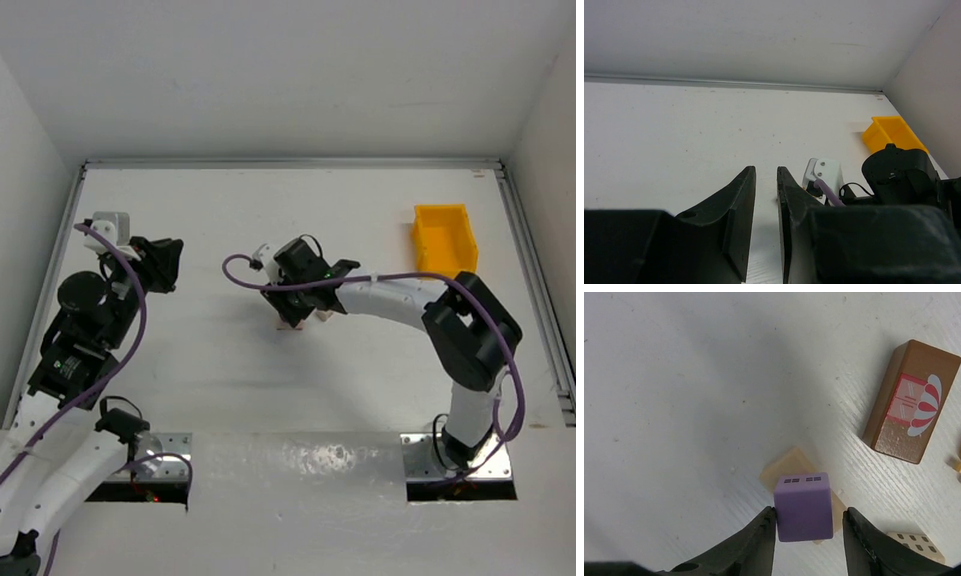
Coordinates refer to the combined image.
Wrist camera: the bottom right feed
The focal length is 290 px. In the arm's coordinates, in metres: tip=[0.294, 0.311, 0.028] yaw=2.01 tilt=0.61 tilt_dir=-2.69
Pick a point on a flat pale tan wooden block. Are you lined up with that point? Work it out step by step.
Flat pale tan wooden block: at (788, 466)
Where the gripper would land if it went straight down: (808, 511)
Offset right in the picture: about -0.013 m
Offset up in the picture: about 0.018 m
Picture right, in the arm's axes = (cos(yaw), sin(yaw)) = (cos(2.01), sin(2.01)) = (-0.425, 0.905)
Picture up, in the arm's axes = (-sin(yaw), cos(yaw)) = (-0.905, -0.425)
Move = offset right * picture right + offset up * picture up = -0.013 * (-0.425, 0.905) + 0.018 * (-0.905, -0.425) = (-0.011, -0.019) m
New position = tip + move = (0.294, 0.311) + (-0.011, -0.019) = (0.283, 0.292) m
Length of the move = sqrt((-0.011)^2 + (-0.019)^2) = 0.022 m
Lined up (within 0.02 m)? 0.022 >= 0.02, so no
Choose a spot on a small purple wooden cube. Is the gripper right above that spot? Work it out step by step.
Small purple wooden cube: at (804, 503)
Where the gripper would land if it went straight down: (808, 511)
Offset right in the picture: about -0.003 m
Offset up in the picture: about 0.005 m
Picture right, in the arm's axes = (cos(yaw), sin(yaw)) = (cos(2.01), sin(2.01)) = (-0.425, 0.905)
Picture up, in the arm's axes = (-sin(yaw), cos(yaw)) = (-0.905, -0.425)
Move = offset right * picture right + offset up * picture up = -0.003 * (-0.425, 0.905) + 0.005 * (-0.905, -0.425) = (-0.003, -0.005) m
New position = tip + move = (0.294, 0.311) + (-0.003, -0.005) = (0.291, 0.306) m
Length of the move = sqrt((-0.003)^2 + (-0.005)^2) = 0.006 m
Lined up (within 0.02 m)? 0.006 < 0.02, so yes
